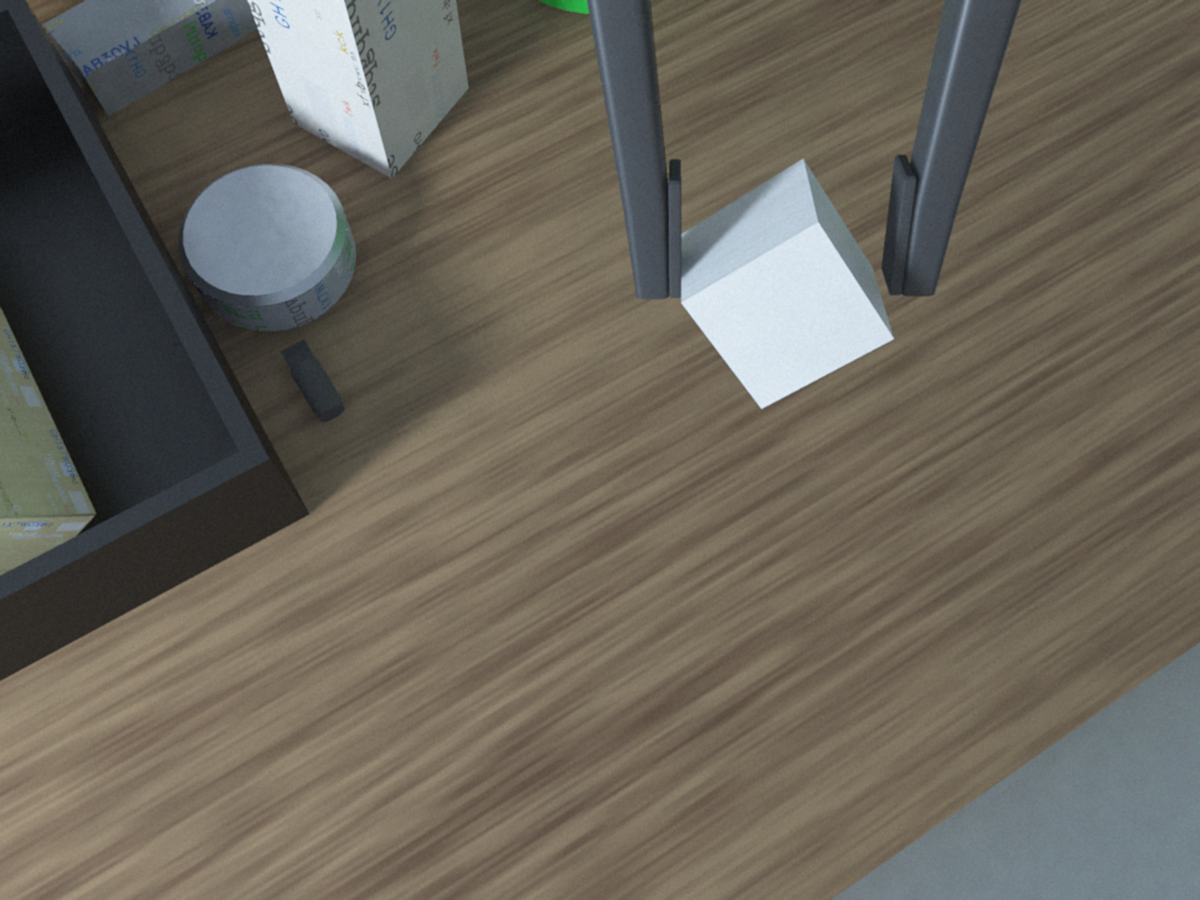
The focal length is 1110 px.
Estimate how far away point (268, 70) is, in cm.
64.2
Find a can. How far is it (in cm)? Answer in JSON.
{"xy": [268, 247], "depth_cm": 55.8}
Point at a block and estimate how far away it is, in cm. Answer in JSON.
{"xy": [782, 286], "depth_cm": 20.5}
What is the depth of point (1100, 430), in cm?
56.5
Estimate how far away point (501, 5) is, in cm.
66.3
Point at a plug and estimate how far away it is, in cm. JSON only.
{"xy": [313, 382], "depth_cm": 55.5}
